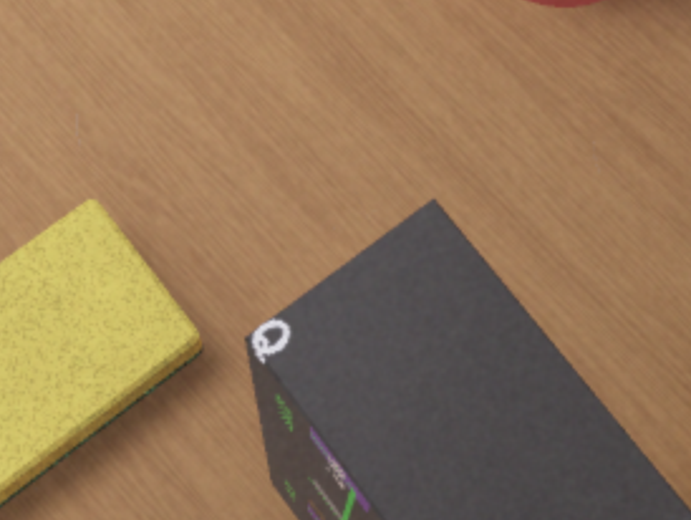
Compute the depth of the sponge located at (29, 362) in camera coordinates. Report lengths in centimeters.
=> 53.4
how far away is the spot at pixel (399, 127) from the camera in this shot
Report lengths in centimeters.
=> 59.3
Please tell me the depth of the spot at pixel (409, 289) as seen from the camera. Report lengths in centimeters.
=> 29.7
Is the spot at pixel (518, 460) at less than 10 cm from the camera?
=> No.
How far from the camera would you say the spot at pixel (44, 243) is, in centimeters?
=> 54.7
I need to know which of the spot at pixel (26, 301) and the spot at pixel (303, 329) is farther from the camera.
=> spot at pixel (26, 301)
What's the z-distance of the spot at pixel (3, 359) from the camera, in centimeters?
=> 53.4
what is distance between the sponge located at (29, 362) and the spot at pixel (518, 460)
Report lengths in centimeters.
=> 29.1
